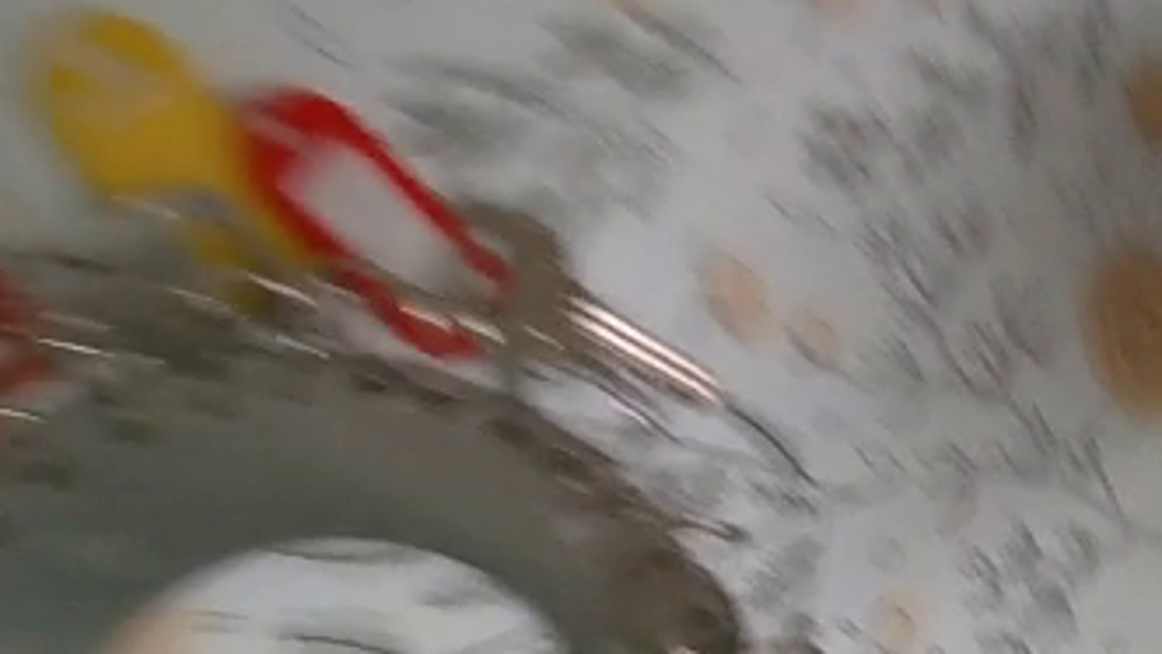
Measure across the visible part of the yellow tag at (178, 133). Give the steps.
Physical size ~ 2.1 cm
Endpoints: (107, 195), (219, 99)
Size in pixels = sqrt((219 - 107)**2 + (195 - 99)**2) = 148 px
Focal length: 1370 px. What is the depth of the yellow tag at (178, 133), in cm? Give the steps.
Distance = focal length * physical size / size in pixels = 1370 * 2.1 / 148 = 19.4 cm
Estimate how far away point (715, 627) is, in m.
0.232
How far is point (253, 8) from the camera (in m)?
0.203
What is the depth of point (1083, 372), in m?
0.287
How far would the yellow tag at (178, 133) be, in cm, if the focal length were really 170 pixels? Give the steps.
Distance = focal length * physical size / size in pixels = 170 * 2.1 / 148 = 2.4 cm
